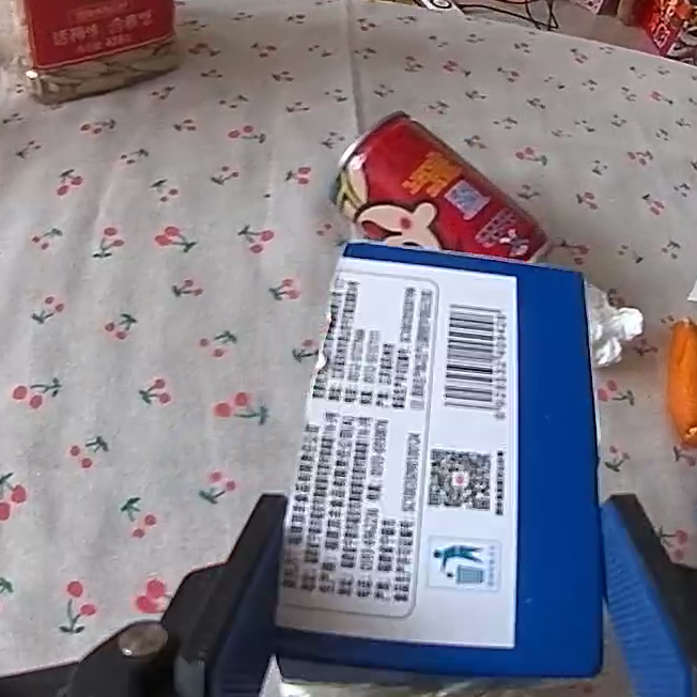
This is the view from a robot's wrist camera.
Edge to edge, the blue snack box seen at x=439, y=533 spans 54 millimetres.
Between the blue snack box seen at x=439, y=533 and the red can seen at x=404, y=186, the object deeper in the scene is the red can.
